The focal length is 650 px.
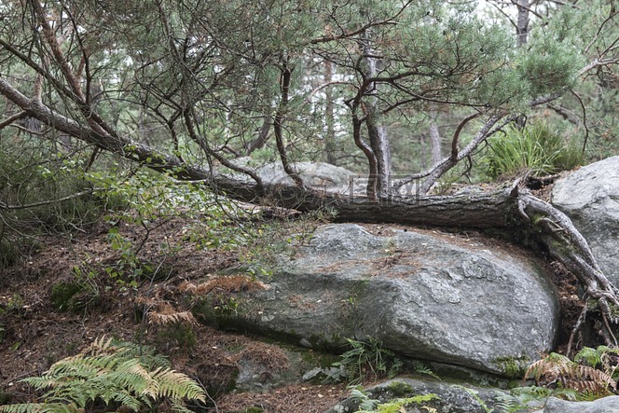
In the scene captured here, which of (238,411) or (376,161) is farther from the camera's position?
(376,161)

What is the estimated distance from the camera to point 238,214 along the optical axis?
570cm

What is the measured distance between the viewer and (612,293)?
5.64 m

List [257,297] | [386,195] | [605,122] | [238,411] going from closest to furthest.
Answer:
[238,411], [257,297], [386,195], [605,122]

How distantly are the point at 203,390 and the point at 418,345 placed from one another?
168 cm

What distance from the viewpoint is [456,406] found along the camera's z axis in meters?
4.70

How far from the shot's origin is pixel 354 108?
6.26 metres

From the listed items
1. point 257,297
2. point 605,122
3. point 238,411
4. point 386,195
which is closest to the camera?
point 238,411

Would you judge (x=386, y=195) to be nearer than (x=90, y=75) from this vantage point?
No

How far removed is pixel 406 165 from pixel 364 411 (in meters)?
12.8

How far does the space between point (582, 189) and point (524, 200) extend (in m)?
0.73

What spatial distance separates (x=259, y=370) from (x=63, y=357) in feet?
5.12

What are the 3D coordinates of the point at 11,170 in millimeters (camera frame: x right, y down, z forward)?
(-2682, -331, 6039)

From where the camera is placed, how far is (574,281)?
6266 mm

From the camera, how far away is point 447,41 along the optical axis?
533cm

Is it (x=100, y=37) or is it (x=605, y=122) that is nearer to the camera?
(x=100, y=37)

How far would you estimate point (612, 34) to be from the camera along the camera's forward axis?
737cm

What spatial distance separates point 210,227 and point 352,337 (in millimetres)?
1497

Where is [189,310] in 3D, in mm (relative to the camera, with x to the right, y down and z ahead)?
(-1011, 883, 5627)

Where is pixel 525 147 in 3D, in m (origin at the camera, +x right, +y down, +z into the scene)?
(2.70, -0.74, 8.04)

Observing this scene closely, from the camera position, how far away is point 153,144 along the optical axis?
7769mm

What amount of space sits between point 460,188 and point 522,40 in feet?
24.0

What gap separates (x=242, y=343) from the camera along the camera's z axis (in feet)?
18.6
